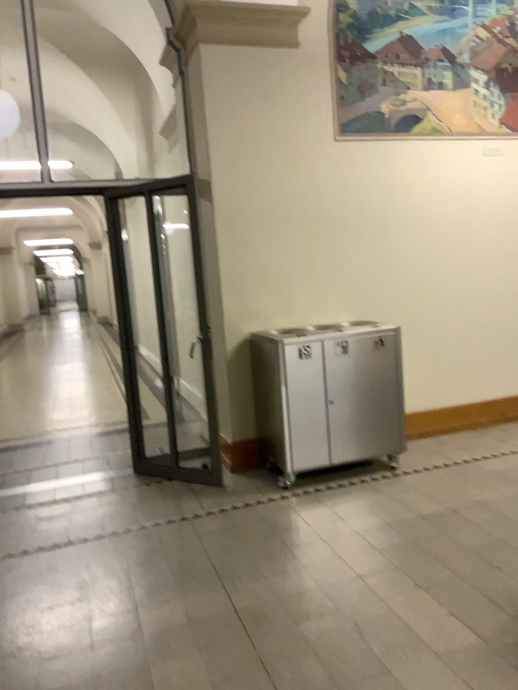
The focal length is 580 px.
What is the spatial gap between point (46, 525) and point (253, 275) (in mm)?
2152

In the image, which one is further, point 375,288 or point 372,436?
point 375,288

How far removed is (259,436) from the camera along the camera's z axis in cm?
432

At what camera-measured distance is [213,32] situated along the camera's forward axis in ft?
13.0

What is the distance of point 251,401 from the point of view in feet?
14.0

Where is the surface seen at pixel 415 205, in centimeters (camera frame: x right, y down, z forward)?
(125, -105, 455)

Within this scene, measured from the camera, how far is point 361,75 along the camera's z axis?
4.30 metres

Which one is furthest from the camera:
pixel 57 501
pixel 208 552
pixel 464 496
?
pixel 57 501

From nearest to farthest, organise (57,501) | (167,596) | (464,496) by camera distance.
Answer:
(167,596), (464,496), (57,501)

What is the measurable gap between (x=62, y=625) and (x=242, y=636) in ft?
2.62

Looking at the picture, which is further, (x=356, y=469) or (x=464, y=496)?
(x=356, y=469)

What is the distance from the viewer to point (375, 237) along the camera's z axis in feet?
14.6

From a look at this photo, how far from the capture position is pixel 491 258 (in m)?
4.81

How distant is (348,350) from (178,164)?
2.27m

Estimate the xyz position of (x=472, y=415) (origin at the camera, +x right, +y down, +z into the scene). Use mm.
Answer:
(1795, 651, 4820)

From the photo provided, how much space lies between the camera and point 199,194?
161 inches

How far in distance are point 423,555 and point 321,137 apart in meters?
2.95

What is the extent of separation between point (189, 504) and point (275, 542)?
0.81m

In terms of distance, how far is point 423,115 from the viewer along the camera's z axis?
4500 millimetres

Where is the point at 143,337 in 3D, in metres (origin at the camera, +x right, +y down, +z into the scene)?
(-0.86, 0.00, 4.31)

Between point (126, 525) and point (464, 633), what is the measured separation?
1.99m

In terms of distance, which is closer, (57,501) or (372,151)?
(57,501)

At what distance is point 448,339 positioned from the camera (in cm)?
474
